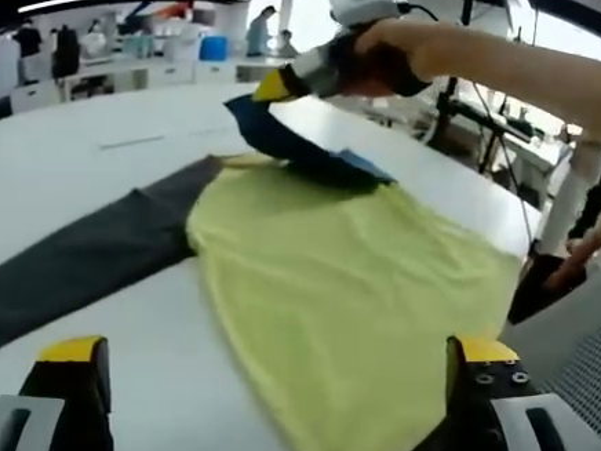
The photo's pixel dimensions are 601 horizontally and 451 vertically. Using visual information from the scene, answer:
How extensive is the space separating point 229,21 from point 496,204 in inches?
262.52

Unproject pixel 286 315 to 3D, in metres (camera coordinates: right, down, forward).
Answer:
(-0.010, 0.069, 0.219)

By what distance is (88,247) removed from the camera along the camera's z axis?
225 millimetres

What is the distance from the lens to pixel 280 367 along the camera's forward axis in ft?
0.584

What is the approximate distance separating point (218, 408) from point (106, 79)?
5087mm

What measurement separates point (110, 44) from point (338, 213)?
20.530 feet

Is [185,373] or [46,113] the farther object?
[46,113]

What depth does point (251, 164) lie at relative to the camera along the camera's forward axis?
0.420 metres

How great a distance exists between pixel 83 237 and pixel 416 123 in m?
2.686

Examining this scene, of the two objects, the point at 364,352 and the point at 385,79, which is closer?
the point at 364,352

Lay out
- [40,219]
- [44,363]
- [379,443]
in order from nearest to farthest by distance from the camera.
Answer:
1. [44,363]
2. [379,443]
3. [40,219]

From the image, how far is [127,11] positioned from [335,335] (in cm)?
656.6

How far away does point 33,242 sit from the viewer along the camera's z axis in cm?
21.4

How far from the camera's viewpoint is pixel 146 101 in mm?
742

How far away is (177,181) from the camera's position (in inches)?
13.96

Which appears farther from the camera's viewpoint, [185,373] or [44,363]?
[185,373]

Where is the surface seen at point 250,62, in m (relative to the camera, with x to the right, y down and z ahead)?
(-0.449, -1.532, 2.420)

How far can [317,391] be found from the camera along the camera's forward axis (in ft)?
0.549

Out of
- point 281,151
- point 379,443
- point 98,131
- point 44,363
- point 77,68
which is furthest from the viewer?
point 77,68

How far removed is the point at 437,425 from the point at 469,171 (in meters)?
0.620

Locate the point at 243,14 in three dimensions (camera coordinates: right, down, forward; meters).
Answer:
(-1.152, -4.617, 5.094)

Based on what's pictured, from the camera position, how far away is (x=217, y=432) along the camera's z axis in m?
0.136

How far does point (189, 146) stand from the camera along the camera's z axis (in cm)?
47.0
